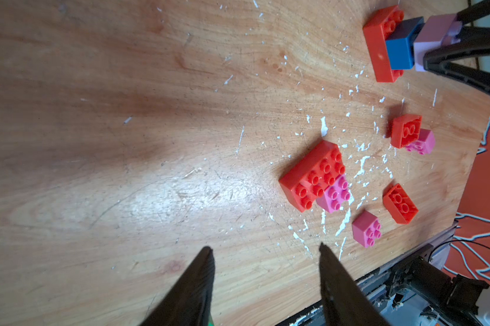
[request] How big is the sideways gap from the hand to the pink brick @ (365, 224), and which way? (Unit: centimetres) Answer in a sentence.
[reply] The side-to-side move that centers the gripper on the pink brick @ (365, 224) is 14 cm to the right.
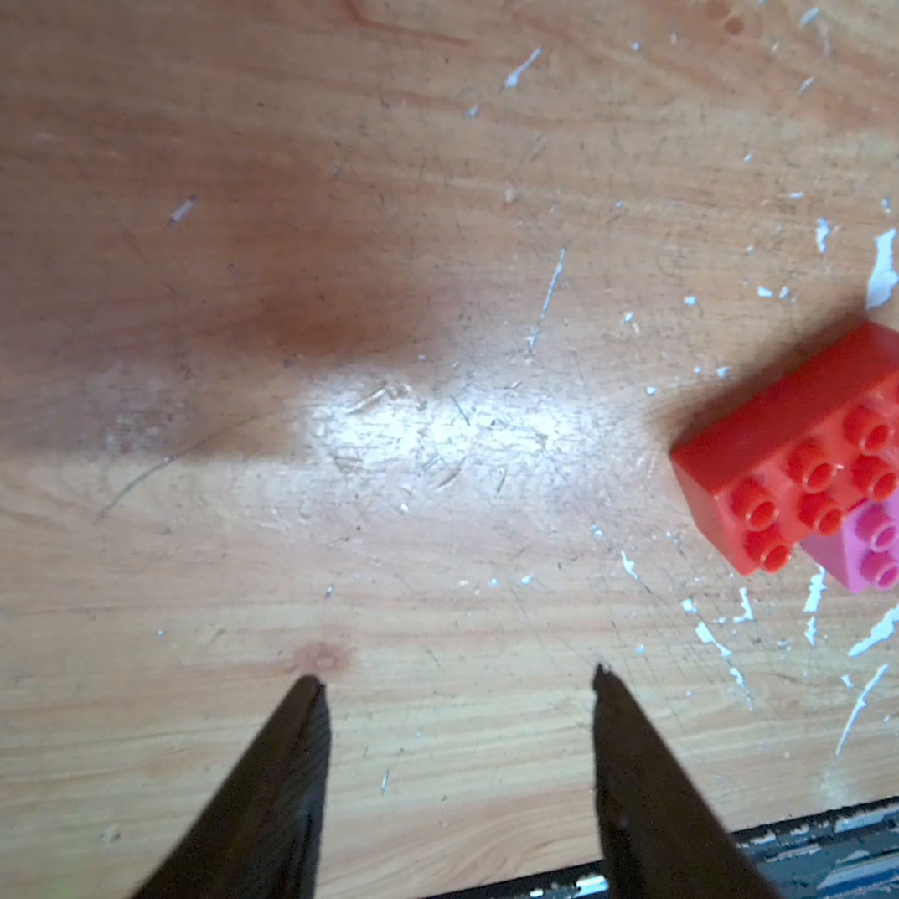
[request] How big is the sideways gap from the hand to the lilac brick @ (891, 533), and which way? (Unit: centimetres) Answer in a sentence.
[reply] The side-to-side move that centers the gripper on the lilac brick @ (891, 533) is 12 cm to the right.
